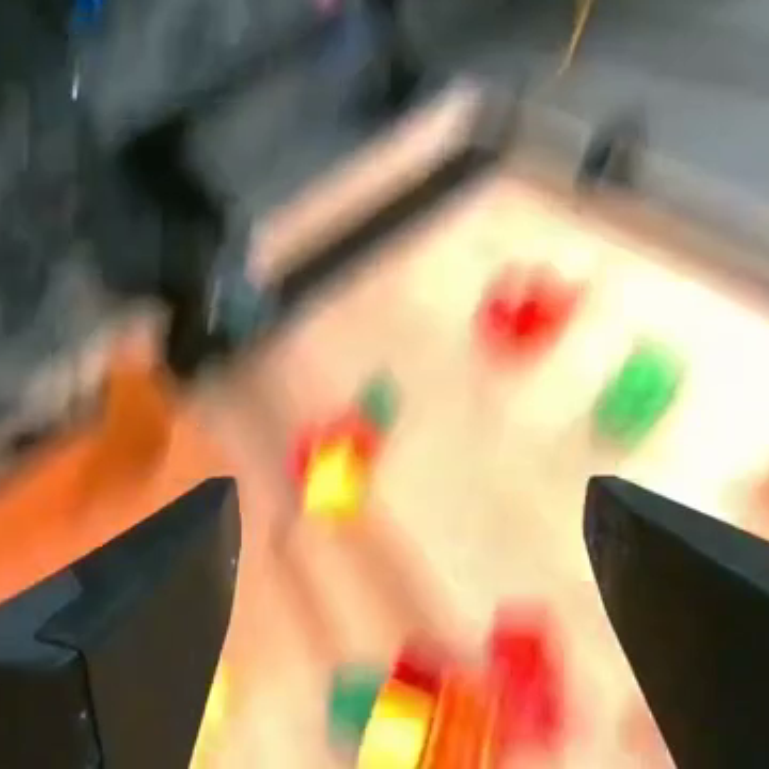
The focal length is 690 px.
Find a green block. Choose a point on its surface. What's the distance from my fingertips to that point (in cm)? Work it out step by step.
Where the fingertips would meet: at (422, 503), depth ≈ 10.9 cm
Green block: at (633, 402), depth ≈ 44.5 cm
Forward = object depth - fingertip depth = 44.5 - 10.9 = 33.6 cm
Right of the fingertips ≈ 16.9 cm
Down from the fingertips ≈ -0.7 cm
Straight-line distance = √(forward² + right² + down²) = √(33.6² + 16.9² + (-0.7)²) = 37.6 cm
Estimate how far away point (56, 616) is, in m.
0.063
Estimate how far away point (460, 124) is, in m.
0.785
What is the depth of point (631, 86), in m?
2.225
